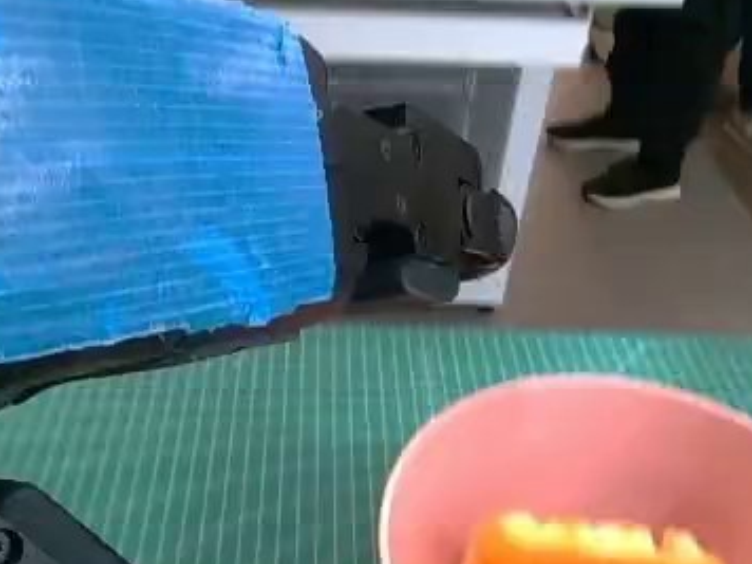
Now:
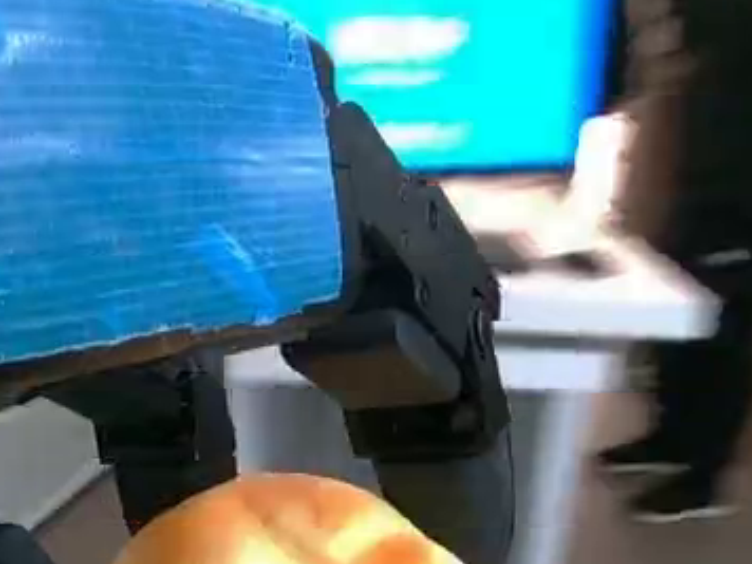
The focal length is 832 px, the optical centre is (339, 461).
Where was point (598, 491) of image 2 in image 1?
[556, 167]
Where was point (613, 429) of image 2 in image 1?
[572, 103]
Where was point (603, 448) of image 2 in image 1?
[561, 123]
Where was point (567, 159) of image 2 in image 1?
out of view
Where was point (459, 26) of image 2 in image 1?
out of view
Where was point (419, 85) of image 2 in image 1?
out of view
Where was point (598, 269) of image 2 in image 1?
out of view
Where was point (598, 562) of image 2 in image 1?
[551, 243]
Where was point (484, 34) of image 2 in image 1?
out of view
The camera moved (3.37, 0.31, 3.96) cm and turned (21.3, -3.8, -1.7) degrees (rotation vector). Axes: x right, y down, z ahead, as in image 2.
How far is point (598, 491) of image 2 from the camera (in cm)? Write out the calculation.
Same point in image 1: (556, 167)
Lens distortion: small
Corrected for the turn = (556, 167) rotated by (-21.3, 3.8, 1.7) degrees = (606, 492)
Shift in x = 606 - 598 = 8 px, too small to triangulate
Estimated depth ~ 222.1 cm
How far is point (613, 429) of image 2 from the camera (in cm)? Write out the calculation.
Same point in image 1: (572, 103)
Lens distortion: small
Corrected for the turn = (572, 103) rotated by (-21.3, 3.8, 1.7) degrees = (617, 436)
Shift in y = 436 - 429 = 7 px, too small to triangulate
Estimated depth ~ 249.2 cm
